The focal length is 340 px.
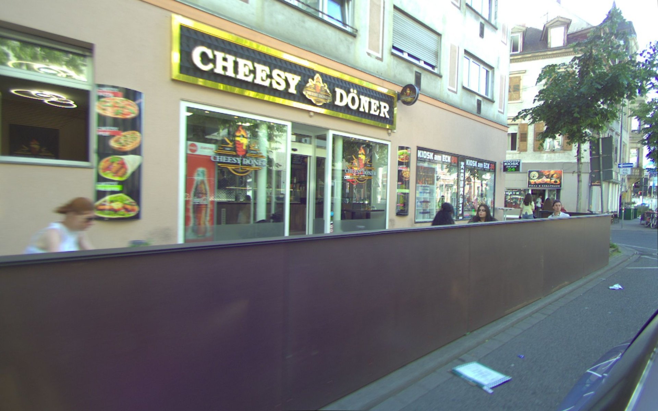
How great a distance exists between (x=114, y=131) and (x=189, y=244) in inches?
83.4

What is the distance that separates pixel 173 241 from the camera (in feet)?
19.2

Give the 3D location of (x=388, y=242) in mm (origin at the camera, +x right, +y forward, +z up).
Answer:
(1798, 9595, -1109)

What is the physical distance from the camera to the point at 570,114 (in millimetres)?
10175

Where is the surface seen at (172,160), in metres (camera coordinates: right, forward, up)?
(-2.59, 5.79, 0.67)

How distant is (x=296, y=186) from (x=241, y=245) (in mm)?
4370

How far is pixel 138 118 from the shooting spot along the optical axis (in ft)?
17.6

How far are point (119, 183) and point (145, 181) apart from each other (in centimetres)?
40

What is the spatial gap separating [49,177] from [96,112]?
3.56 feet

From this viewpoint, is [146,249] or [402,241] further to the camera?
[402,241]

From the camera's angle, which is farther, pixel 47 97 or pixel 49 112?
pixel 49 112

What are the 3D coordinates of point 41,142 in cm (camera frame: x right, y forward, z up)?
(-741, 892, 148)

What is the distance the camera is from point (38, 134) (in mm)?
8870

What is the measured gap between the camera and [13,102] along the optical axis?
8523mm

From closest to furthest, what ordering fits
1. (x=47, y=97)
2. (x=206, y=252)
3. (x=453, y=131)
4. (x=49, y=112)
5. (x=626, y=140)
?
(x=206, y=252)
(x=47, y=97)
(x=49, y=112)
(x=453, y=131)
(x=626, y=140)

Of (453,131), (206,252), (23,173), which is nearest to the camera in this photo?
(23,173)

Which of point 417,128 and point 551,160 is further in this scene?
point 551,160

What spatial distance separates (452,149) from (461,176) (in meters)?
1.06

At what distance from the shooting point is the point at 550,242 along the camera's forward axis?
5607 millimetres

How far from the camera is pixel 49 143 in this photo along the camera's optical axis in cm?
902

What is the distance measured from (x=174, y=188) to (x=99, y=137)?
1.30 m

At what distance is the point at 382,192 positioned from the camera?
981 centimetres

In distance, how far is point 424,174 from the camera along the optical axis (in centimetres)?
1081
